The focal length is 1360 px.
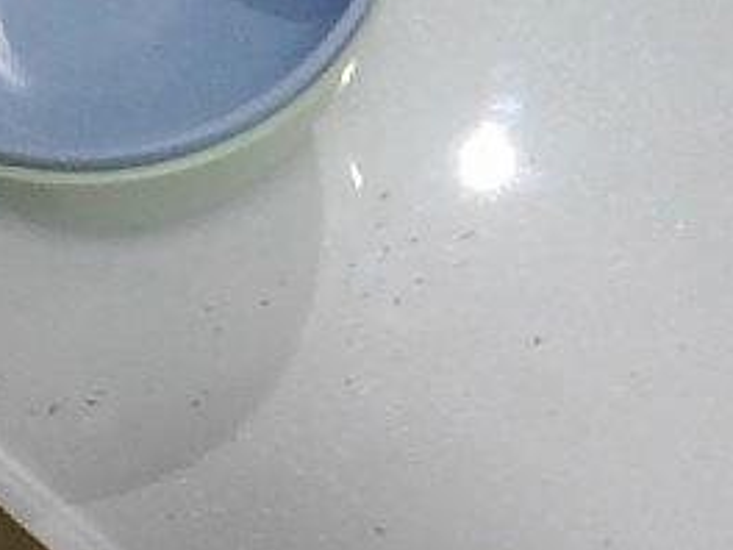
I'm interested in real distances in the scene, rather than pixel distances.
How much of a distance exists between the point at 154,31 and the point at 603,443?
155 mm

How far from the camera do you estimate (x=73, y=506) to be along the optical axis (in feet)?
1.008

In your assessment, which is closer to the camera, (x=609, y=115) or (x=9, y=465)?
(x=9, y=465)

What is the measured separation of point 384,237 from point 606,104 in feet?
0.239

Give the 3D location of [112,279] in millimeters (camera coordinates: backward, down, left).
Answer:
(-336, 1, 63)

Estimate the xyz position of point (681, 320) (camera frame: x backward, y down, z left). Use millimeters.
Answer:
(-343, 11, -76)

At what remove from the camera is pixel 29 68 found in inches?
13.81

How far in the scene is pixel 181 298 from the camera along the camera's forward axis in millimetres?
334

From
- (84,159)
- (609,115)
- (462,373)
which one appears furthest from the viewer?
(609,115)

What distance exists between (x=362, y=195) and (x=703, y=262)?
0.284 feet

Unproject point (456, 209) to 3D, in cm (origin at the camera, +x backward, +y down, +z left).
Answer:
(-35.3, -1.7, -2.3)

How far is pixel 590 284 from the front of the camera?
1.135 feet

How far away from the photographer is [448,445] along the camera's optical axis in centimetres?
32.2

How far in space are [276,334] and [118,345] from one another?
3.9 cm

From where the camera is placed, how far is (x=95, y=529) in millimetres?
305

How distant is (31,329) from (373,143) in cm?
10.2

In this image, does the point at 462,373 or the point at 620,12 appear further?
the point at 620,12

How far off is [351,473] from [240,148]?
0.266 ft

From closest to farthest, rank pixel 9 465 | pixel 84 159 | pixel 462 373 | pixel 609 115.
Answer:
pixel 84 159
pixel 9 465
pixel 462 373
pixel 609 115

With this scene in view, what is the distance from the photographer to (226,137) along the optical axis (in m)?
0.286

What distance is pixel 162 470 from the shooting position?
313mm

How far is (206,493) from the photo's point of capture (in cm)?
31.2
